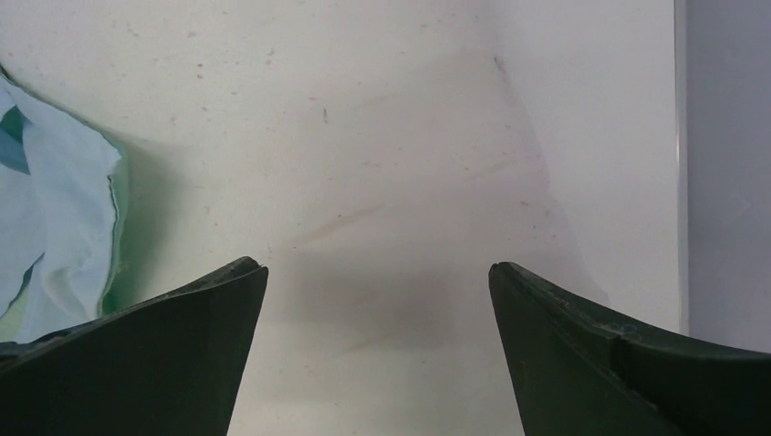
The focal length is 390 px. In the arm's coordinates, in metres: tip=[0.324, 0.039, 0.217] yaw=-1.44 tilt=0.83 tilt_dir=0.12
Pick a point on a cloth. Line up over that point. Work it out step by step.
Cloth: pixel (63, 211)
Spot straight below the gripper: (375, 253)
Gap right in the picture ≈ -0.150 m
Gap up in the picture ≈ 0.018 m
Picture right, in the arm's axes = (cos(yaw), sin(yaw)) = (cos(-1.44), sin(-1.44)) = (0.130, -0.991)
Picture up, in the arm's axes = (-sin(yaw), cos(yaw)) = (0.991, 0.130)
Move = gap right × picture right + gap up × picture up = -0.150 × (0.130, -0.991) + 0.018 × (0.991, 0.130) = (-0.002, 0.151) m
Goal = tip + move = (0.324, 0.039) + (-0.002, 0.151) = (0.322, 0.190) m
Length of the move = √((-0.002)² + 0.151²) = 0.151 m
Lined up to begin with (within 0.02 m)? 0.151 ≥ 0.02, so no
